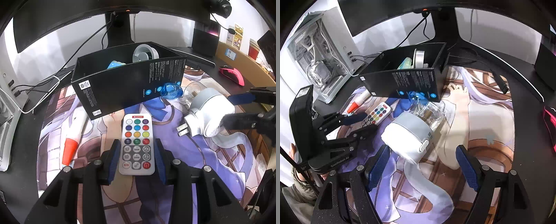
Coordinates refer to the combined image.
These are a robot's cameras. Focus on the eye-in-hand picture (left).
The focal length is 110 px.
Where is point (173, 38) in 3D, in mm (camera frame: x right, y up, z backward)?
(241, 500, -538)

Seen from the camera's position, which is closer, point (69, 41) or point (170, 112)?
point (170, 112)

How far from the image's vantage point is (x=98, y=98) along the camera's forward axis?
136 mm

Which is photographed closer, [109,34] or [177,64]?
[177,64]

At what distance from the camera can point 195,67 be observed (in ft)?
0.854

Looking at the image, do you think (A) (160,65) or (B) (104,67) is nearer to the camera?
(A) (160,65)

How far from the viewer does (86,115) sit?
15.0 cm

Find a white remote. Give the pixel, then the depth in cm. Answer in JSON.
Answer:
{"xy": [137, 142], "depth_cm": 12.6}

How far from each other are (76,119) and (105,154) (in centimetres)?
8.0

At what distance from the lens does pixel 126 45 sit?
0.196 meters

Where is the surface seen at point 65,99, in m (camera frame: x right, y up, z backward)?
(-0.165, 0.036, -0.202)

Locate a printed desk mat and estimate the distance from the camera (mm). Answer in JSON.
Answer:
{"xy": [215, 163], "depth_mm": 102}

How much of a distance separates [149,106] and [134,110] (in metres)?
0.027

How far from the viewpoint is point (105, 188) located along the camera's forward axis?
9.6cm

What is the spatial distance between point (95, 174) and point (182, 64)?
7.37 inches

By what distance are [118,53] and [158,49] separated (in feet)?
0.292

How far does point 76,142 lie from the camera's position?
120 mm

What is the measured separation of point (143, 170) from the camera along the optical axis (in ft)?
0.347

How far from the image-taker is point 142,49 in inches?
6.78
